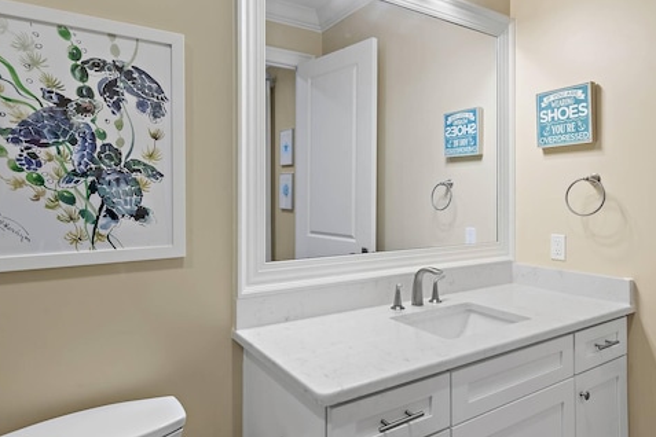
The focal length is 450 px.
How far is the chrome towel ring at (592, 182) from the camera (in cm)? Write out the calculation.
Endpoints: (585, 176), (585, 217)
Physical size ≈ 17.2 cm
Size in the image = 217 − 176 = 41 px
Depth = focal length × physical size ÷ size in the image = 450 × 17.2 ÷ 41 = 188.8 cm
